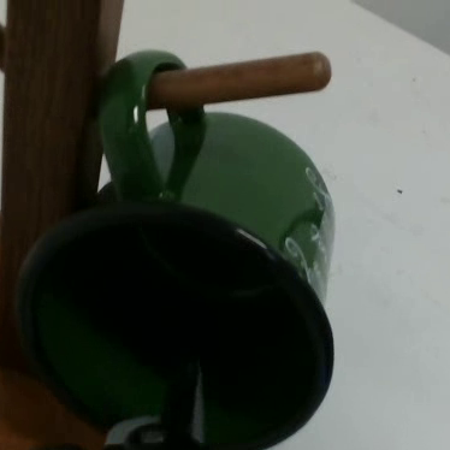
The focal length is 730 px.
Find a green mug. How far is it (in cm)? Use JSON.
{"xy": [194, 276], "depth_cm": 24.8}
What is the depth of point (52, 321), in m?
0.209
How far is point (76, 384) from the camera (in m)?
0.215
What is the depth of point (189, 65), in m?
0.472
